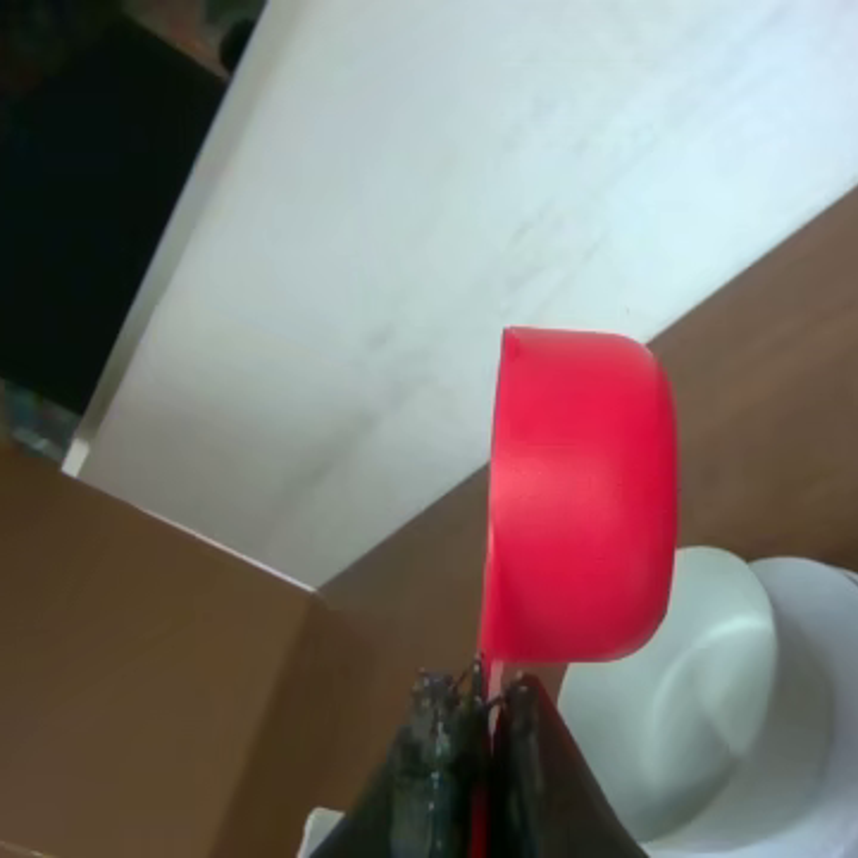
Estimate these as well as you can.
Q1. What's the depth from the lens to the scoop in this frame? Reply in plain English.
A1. About 9.5 cm.

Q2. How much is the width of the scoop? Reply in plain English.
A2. 2.3 cm or so.

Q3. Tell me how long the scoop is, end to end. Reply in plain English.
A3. I'd put the scoop at 4.4 cm.

